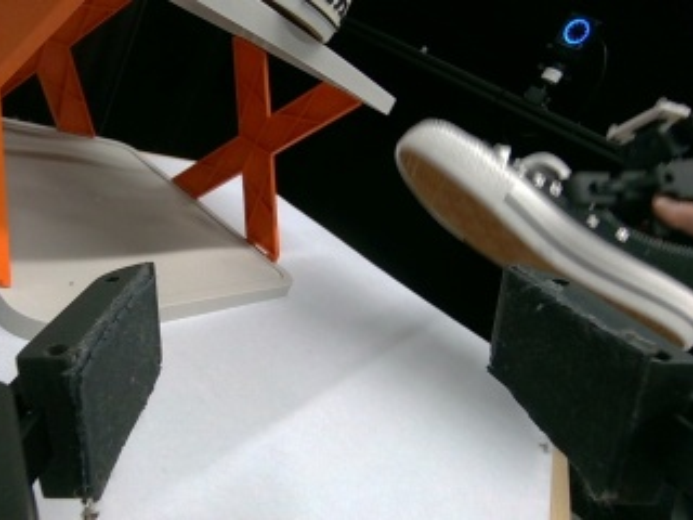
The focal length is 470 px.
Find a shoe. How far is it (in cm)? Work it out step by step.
Location: (494, 198)
Endpoints: (397, 153), (673, 275)
Size in the image = sqrt((673 - 397)^2 + (275 - 153)^2) = 302 px
Real size ≈ 20.7 cm
Depth = focal length * real size / size in the image = 470 * 20.7 / 302 = 32.2 cm
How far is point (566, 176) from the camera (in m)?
0.364
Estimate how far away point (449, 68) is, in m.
1.259
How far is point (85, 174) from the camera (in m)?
0.390
